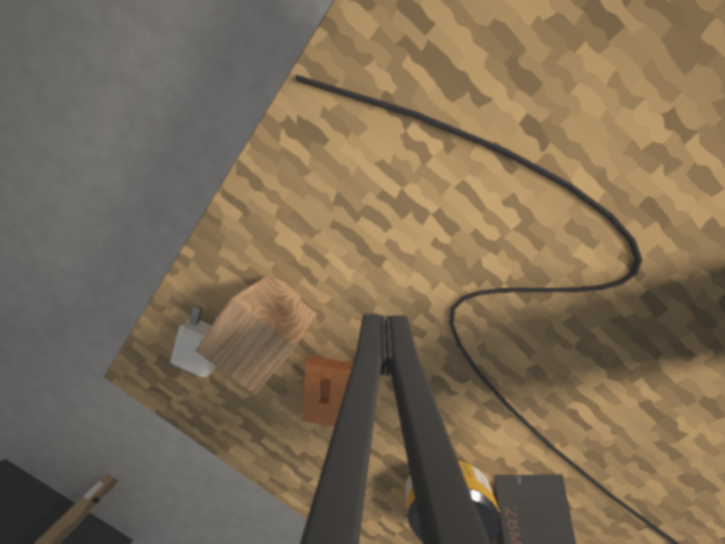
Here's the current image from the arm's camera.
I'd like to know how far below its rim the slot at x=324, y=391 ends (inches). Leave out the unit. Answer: 0.3
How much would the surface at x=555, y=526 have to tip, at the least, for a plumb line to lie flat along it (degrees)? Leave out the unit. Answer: 68
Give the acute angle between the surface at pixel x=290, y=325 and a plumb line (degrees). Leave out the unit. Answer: 0
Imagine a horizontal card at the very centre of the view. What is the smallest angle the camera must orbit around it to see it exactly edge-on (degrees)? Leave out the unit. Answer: 74
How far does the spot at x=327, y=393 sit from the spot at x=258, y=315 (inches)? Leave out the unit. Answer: 4.6
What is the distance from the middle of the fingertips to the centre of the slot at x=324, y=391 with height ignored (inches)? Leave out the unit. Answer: 4.7
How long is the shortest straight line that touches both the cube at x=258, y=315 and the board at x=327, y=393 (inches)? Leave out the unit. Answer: 0.8
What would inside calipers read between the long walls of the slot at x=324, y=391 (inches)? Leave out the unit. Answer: 0.4
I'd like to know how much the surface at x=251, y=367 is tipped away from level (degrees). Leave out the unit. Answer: 0
